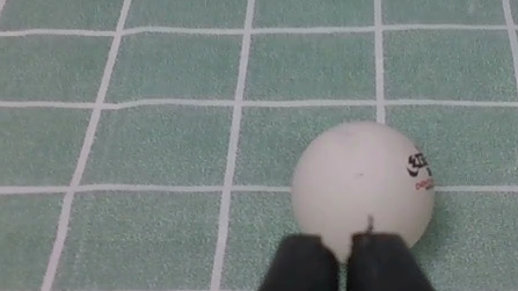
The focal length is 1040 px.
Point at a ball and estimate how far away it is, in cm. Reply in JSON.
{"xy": [363, 172], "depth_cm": 27.1}
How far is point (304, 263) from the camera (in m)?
0.10
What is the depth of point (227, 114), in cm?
33.2
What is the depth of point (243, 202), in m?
0.30
